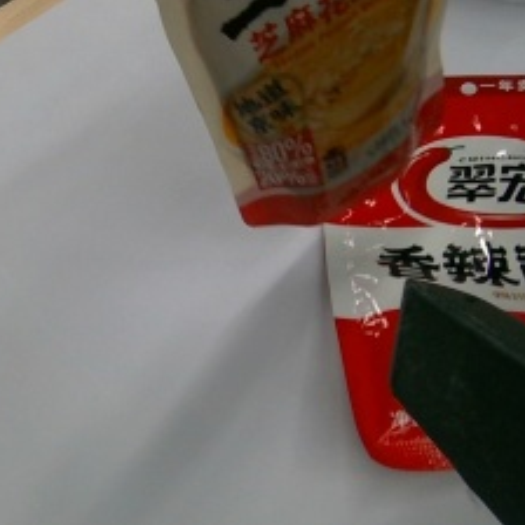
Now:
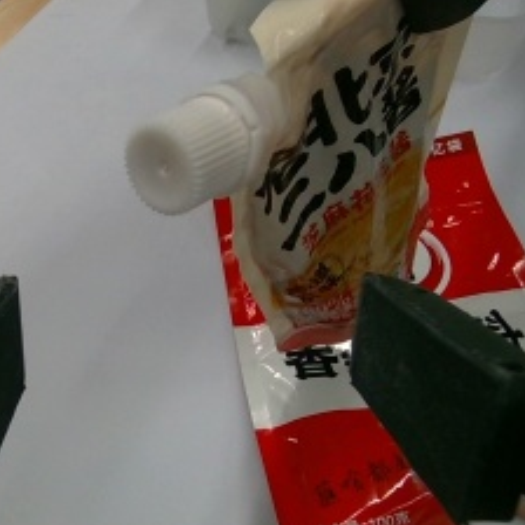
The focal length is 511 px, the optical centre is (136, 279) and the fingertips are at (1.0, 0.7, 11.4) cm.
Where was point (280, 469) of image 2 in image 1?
[357, 359]
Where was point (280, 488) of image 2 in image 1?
[354, 377]
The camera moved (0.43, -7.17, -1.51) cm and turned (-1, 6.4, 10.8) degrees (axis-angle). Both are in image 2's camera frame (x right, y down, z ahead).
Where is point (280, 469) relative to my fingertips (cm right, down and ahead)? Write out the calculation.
Same point in image 1: (357, 359)
Lens distortion: small
Without the rotation = (357, 359) rotated by (1, -6.4, -10.8) degrees = (302, 311)
Disparity in y = 311 - 469 = -158 px
Pixels from centre = 311 - 279 = 32 px
Depth = (focal length * move down - pixels from centre * move ahead) / disparity = (511 * (-7.17) - 32 * (-1.51)) / (-158) = (-3663.87 - (-48.32)) / (-158) = -3615.55 / (-158) = 22.9 cm
Right of the camera = (x - centre x) * depth / focal length = (280 - 136) * 22.9 / 511 = 6.5 cm
Down from the camera = (y - centre y) * depth / focal length = (469 - 279) * 22.9 / 511 = 8.5 cm
Offset = (right, down, depth) - fingertips = (6.5, 8.5, 22.9) - (1.0, 0.7, 11.4) = (5.5, 7.8, 11.5) cm
If I closed now, would that point be between the fingertips? no
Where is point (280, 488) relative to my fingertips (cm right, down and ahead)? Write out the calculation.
Same point in image 1: (354, 377)
Lens distortion: small
Without the rotation = (354, 377) rotated by (1, -6.4, -10.8) degrees = (302, 329)
Disparity in y = 329 - 488 = -159 px
Pixels from centre = 329 - 279 = 50 px
Depth = (focal length * move down - pixels from centre * move ahead) / disparity = (511 * (-7.17) - 50 * (-1.51)) / (-159) = (-3663.87 - (-75.5)) / (-159) = -3588.37 / (-159) = 22.6 cm
Right of the camera = (x - centre x) * depth / focal length = (280 - 136) * 22.6 / 511 = 6.4 cm
Down from the camera = (y - centre y) * depth / focal length = (488 - 279) * 22.6 / 511 = 9.2 cm
Offset = (right, down, depth) - fingertips = (6.4, 9.2, 22.6) - (1.0, 0.7, 11.4) = (5.4, 8.5, 11.2) cm
If I closed now, would that point be between the fingertips? no
